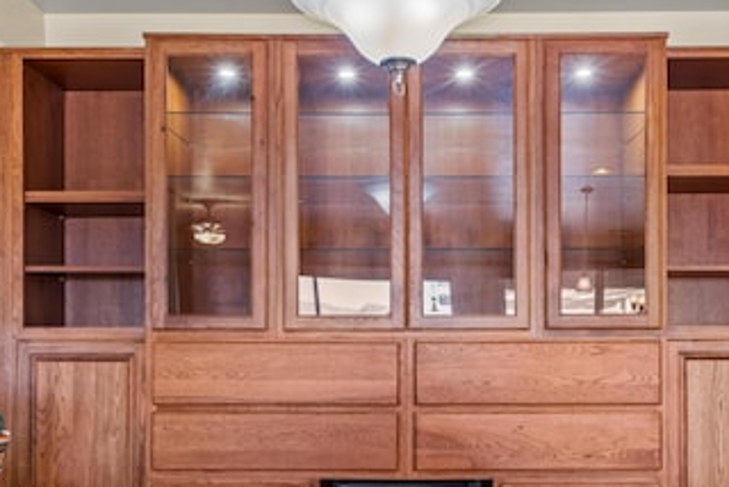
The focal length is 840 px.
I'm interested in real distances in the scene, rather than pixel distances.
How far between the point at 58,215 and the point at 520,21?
79.5 inches

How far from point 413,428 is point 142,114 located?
172 centimetres

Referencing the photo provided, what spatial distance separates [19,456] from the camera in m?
3.01

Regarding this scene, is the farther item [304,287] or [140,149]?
[140,149]

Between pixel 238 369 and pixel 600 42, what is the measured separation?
169cm

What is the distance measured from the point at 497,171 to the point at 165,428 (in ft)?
4.78

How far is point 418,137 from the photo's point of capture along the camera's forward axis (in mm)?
2975

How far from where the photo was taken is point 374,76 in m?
3.01

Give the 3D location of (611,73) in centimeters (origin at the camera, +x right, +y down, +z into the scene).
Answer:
(87, -59, 298)

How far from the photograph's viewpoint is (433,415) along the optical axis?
2.82 m

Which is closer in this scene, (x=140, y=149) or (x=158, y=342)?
(x=158, y=342)

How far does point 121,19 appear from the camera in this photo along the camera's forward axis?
3.62 metres

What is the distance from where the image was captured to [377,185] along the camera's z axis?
2.98 m

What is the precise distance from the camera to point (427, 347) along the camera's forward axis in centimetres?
286

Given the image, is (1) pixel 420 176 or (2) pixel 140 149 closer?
(1) pixel 420 176

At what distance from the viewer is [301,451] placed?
283 cm

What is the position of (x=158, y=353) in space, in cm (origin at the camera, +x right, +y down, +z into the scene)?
(-71, 38, 290)

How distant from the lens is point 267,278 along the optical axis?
291 centimetres

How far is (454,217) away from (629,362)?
79 centimetres

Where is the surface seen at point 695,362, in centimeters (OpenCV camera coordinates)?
(120, 43, 294)

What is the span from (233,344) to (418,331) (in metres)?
0.64
